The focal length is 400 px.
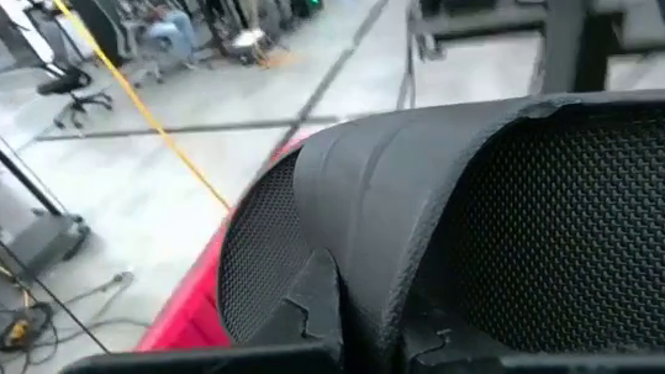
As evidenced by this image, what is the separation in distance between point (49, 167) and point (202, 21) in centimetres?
240.6

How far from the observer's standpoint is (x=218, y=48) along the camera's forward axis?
438.2 centimetres

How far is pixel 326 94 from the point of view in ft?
10.282

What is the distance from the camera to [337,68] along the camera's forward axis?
343.2cm

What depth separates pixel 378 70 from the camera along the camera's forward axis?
3.172 m

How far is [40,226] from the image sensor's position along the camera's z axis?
255.0cm

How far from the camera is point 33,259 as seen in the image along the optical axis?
7.506ft

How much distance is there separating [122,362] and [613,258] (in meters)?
0.125

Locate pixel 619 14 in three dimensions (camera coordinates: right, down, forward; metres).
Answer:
(0.580, -0.349, 0.838)

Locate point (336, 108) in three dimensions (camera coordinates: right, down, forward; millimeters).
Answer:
(22, -570, 2916)

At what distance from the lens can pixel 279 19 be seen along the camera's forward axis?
4585 mm

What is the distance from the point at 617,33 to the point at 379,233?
1.018m

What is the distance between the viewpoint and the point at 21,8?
4.476 meters

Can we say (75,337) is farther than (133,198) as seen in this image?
No

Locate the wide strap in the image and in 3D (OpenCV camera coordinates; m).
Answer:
[378,254], at (0.009, 0.014, 0.081)

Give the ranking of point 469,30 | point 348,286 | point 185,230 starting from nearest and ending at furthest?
point 348,286
point 469,30
point 185,230

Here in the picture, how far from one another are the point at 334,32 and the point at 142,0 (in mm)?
2203

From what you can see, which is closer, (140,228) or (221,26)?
(140,228)
